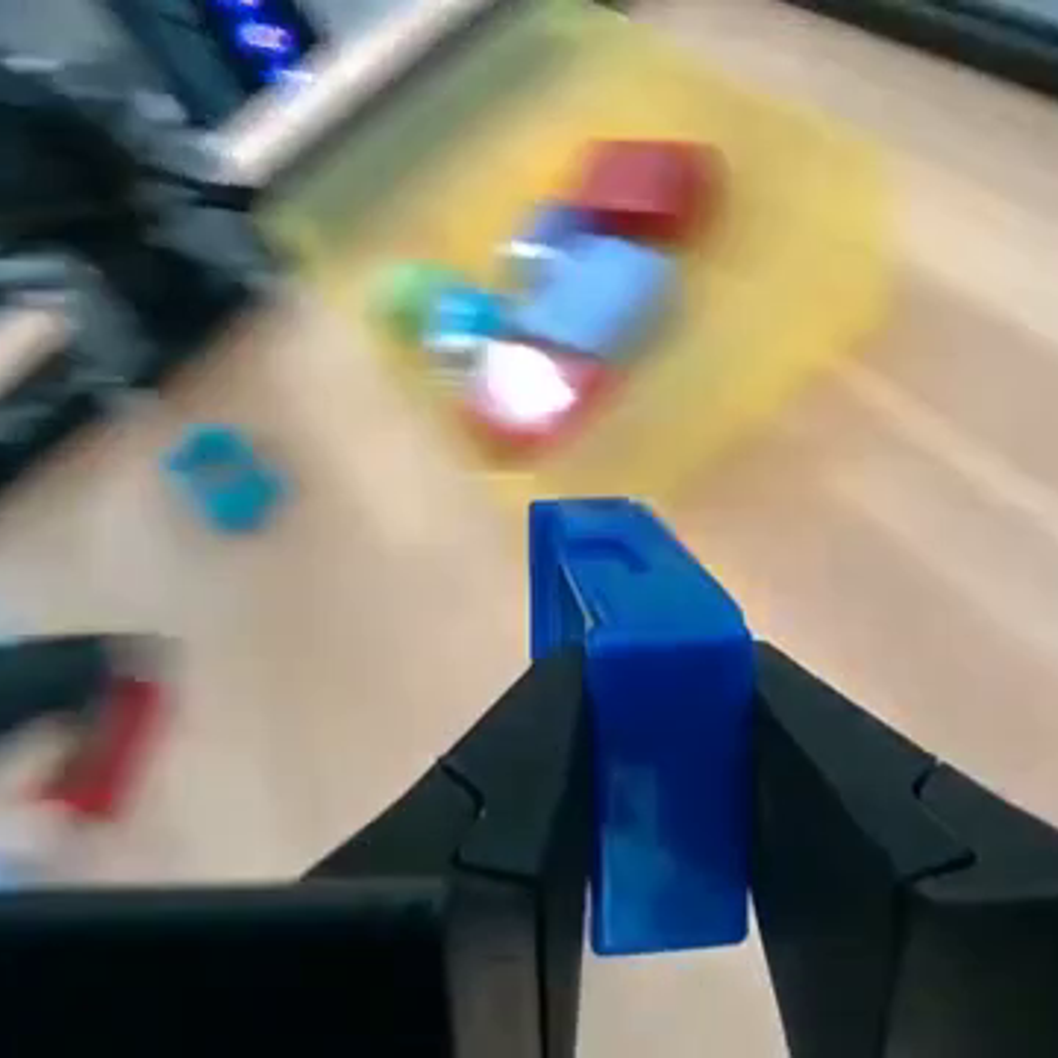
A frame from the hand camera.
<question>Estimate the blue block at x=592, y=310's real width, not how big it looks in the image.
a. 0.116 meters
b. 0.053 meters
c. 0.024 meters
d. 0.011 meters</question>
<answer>b.</answer>
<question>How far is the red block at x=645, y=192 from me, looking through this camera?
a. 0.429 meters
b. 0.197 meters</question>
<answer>a.</answer>
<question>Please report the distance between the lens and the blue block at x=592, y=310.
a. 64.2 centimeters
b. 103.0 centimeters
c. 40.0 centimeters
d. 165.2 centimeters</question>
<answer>c.</answer>
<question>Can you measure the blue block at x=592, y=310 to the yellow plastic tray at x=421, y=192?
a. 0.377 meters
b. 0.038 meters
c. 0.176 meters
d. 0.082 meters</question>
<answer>c.</answer>
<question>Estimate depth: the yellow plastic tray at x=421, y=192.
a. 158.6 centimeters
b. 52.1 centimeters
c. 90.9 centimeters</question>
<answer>b.</answer>
